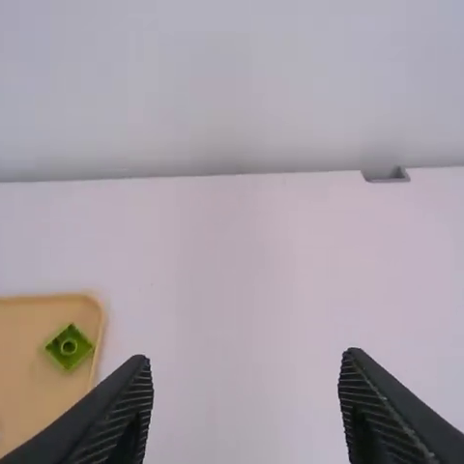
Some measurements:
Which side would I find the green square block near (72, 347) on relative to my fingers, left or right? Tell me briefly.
It's left for the green square block near (72, 347).

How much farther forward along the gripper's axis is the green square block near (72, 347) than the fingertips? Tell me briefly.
188 mm in the pointing direction.

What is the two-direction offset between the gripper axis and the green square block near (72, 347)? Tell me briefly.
Move 155 mm to the left and 166 mm down.

